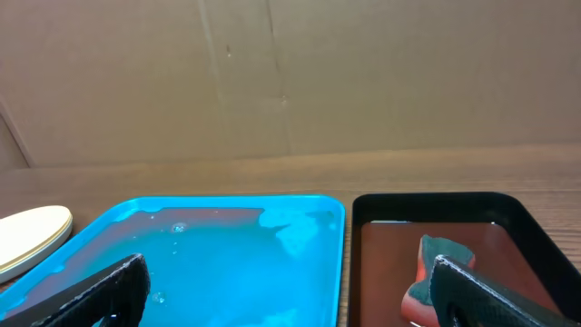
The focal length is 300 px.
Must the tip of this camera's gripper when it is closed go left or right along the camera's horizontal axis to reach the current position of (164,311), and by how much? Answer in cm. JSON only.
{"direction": "left", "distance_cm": 13.3}

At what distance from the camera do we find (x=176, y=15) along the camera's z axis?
599 millimetres

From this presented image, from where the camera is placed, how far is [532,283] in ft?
0.916

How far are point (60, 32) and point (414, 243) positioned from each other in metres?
0.855

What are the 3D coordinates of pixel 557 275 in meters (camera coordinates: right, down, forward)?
(0.240, 0.101, 0.260)

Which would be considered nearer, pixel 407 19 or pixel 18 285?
pixel 18 285

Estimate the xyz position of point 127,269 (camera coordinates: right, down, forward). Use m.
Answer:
(-0.045, 0.030, 0.081)

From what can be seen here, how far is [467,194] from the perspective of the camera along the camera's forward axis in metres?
0.359

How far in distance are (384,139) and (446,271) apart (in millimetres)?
543

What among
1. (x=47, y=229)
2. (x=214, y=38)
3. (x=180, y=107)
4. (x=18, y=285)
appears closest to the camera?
(x=18, y=285)

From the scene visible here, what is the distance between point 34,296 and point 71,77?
0.562 m

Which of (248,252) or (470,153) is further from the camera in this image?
(470,153)

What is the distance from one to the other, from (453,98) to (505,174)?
0.165 meters

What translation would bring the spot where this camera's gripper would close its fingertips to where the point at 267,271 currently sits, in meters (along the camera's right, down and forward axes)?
(-0.024, 0.094, 0.254)

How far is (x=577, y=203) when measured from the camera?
376mm

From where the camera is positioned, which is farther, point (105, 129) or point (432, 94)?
point (105, 129)

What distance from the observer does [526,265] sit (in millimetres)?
298

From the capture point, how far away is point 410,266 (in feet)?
1.049

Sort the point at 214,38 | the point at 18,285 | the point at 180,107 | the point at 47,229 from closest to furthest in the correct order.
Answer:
the point at 18,285, the point at 47,229, the point at 214,38, the point at 180,107

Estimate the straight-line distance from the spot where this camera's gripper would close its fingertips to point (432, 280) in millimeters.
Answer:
48

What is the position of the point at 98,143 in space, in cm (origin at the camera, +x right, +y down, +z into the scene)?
(-51.2, -5.2, 79.1)

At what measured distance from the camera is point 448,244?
11.96 inches

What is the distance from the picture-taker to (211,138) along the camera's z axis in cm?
70.1

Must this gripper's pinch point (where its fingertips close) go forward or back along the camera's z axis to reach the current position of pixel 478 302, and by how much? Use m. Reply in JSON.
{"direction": "back", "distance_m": 0.021}

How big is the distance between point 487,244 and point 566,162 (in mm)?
276

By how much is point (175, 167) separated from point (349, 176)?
413mm

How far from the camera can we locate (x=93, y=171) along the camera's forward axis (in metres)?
0.767
